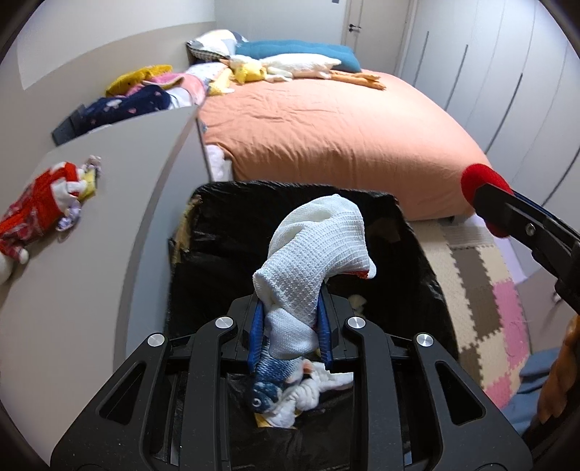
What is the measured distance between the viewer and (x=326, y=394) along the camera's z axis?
32.4 cm

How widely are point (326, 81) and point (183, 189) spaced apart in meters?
1.377

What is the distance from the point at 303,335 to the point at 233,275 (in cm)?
27.0

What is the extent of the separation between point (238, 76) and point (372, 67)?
2.281 metres

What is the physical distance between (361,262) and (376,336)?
0.057 metres

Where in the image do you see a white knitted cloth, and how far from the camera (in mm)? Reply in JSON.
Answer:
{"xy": [315, 246], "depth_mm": 104}

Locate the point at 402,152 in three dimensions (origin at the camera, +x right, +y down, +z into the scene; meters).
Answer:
(0.475, -0.335, 0.835)

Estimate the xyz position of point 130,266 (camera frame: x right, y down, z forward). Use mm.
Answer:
(-143, 31, 159)

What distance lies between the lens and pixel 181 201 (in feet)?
0.983

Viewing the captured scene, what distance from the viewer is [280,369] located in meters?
0.291

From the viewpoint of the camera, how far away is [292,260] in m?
0.098

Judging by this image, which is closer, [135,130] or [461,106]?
[135,130]

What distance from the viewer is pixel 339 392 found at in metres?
0.328

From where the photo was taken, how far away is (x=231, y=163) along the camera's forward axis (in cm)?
75.4

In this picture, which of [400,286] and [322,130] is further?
[322,130]

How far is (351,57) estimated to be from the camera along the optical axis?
143.9cm

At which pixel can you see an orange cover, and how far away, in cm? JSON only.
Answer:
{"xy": [326, 138], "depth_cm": 81.4}

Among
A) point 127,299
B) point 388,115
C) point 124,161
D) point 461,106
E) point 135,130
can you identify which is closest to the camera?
point 127,299

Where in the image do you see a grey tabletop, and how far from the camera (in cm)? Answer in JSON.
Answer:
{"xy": [109, 225], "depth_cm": 17.7}

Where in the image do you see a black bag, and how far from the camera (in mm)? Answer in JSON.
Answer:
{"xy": [225, 217], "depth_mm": 314}

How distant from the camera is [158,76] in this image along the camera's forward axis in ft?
1.916
